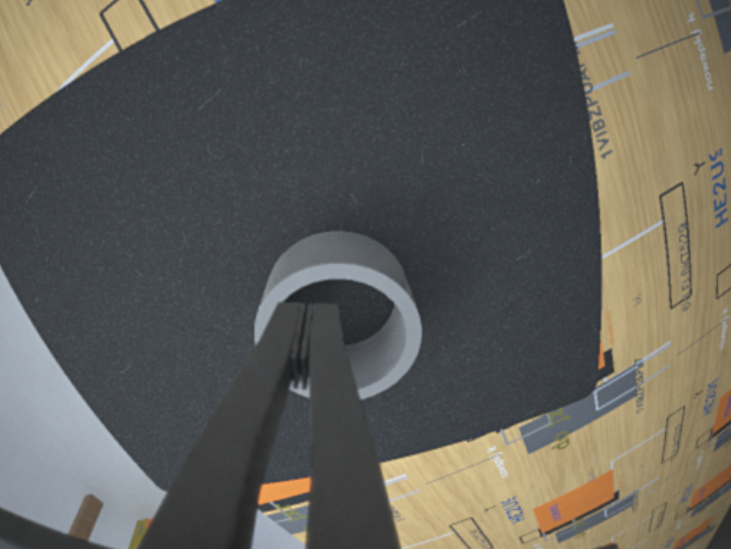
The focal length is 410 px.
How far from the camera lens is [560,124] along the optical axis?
0.223m

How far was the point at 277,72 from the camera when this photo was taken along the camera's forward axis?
0.664 ft

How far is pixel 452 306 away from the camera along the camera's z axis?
0.273 metres

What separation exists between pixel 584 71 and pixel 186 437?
415mm

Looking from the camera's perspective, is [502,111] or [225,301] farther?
[225,301]

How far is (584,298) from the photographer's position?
279mm

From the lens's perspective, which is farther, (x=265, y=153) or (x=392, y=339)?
(x=392, y=339)

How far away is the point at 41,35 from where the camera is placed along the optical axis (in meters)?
0.171

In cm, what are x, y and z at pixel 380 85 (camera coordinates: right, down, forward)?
(0.9, -10.4, 20.9)

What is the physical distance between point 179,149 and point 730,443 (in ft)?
2.647

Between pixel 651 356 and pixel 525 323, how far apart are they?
16.1 centimetres

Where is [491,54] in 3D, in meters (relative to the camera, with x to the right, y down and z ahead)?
(0.073, -0.126, 0.204)

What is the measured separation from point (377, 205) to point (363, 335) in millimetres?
92

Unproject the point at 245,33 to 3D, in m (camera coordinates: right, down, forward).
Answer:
(-0.065, -0.132, 0.191)

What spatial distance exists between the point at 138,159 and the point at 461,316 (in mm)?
235

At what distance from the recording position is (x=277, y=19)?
0.189m

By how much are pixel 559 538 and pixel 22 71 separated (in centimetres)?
78.1

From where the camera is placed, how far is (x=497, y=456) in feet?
1.153

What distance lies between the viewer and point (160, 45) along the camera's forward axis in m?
0.188

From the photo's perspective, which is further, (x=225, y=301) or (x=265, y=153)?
(x=225, y=301)

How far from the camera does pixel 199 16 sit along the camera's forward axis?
0.183 meters
